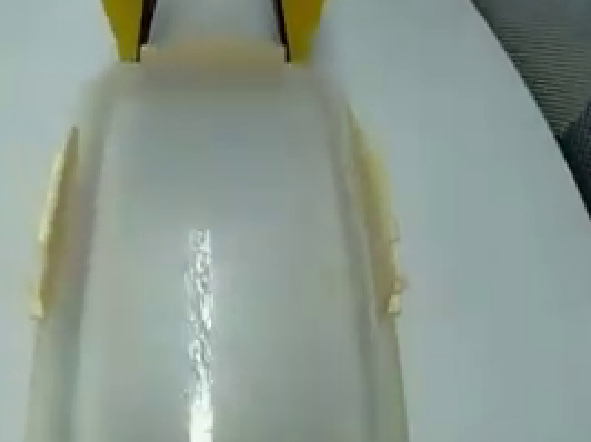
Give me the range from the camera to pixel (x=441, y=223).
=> Depth: 17.4 cm.
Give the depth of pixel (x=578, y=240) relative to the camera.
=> I'd say 18.3 cm.
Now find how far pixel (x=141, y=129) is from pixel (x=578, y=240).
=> Around 18.9 cm.
